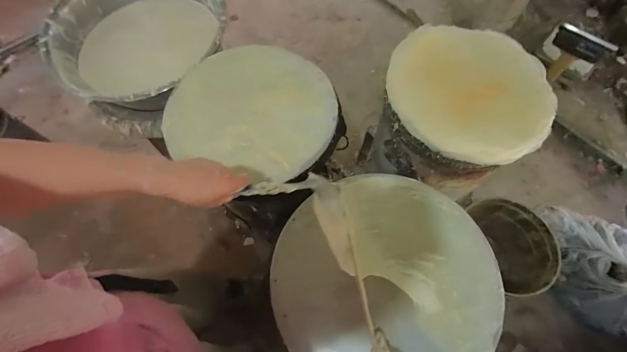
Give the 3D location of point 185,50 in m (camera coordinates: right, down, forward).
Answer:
(-0.441, -0.431, 1.068)

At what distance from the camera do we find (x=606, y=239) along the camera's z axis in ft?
4.035

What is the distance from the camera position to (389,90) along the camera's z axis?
732mm

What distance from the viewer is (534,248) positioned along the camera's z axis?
38.30 inches

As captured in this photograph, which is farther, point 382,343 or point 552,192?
point 552,192

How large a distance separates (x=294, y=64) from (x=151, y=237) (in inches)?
42.55

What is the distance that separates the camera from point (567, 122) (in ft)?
5.177

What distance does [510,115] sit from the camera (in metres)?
0.701

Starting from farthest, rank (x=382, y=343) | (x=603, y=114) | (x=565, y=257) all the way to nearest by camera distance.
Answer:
(x=603, y=114)
(x=565, y=257)
(x=382, y=343)

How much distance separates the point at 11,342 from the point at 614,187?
1.908 metres

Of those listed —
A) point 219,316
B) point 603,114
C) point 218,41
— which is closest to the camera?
point 218,41

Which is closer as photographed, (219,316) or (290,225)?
(290,225)

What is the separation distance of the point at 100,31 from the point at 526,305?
1.856 meters

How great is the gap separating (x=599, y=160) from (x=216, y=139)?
1736mm

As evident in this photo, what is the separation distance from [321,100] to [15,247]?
1.931 feet

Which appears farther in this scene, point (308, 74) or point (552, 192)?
point (552, 192)

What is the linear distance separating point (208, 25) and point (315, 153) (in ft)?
2.478

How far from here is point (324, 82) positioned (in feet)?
2.387

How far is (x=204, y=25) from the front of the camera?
109.2 centimetres

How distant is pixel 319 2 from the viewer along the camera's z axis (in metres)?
1.954

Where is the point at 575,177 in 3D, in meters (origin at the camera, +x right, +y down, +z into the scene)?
(1.219, 0.006, 1.441)

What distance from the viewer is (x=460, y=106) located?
71.7 centimetres

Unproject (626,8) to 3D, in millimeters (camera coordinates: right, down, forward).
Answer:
(1784, -954, 1767)
